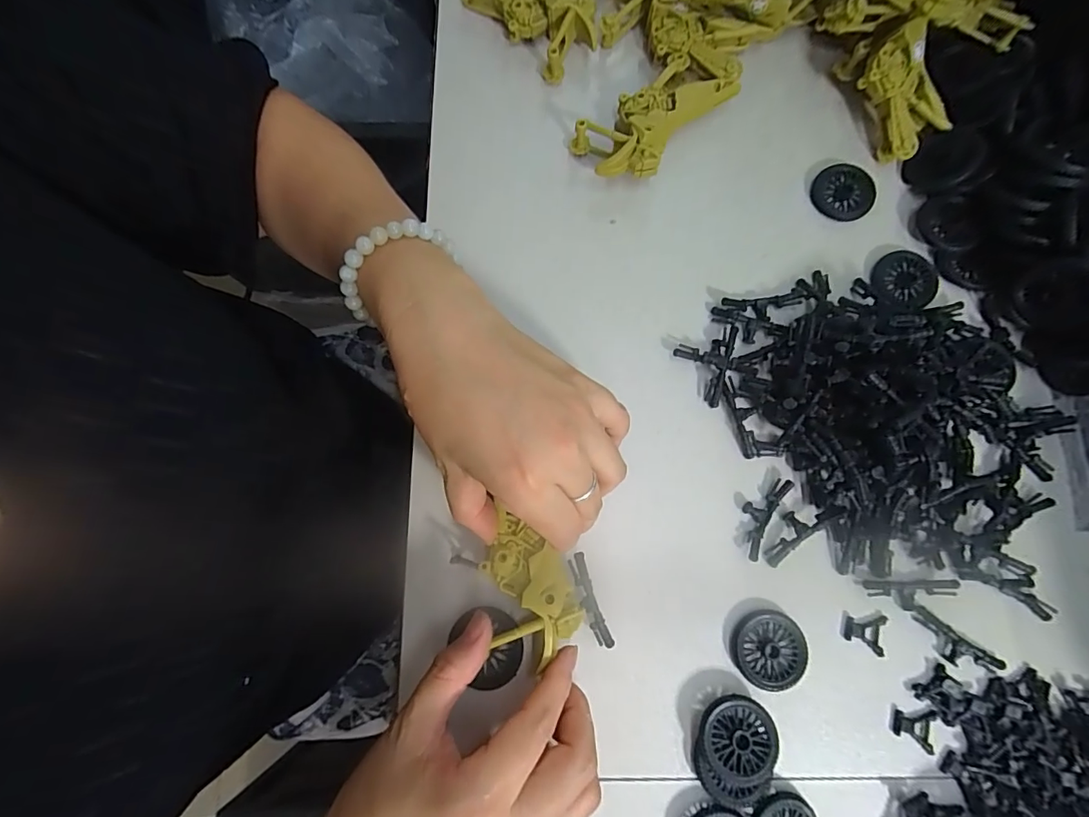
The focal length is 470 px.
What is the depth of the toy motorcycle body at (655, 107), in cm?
30.0
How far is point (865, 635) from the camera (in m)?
0.249
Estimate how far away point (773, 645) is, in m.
0.246
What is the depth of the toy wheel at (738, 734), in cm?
23.8
